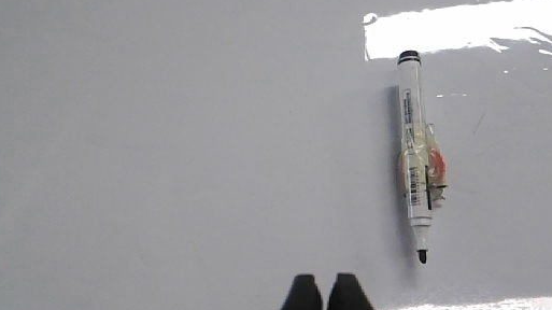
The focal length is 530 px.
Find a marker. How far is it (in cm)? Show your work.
Position in the image: (423, 166)
Edge pixels: (415, 51), (428, 248)
Span in pixels = √((428 − 415)² + (248 − 51)²) = 197 px
Real span ≈ 12.6 cm
Distance = focal length × real span / span in pixels = 530 × 12.6 / 197 = 33.9 cm
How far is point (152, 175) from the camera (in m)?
0.347
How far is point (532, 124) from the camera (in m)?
0.356
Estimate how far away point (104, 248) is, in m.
0.332
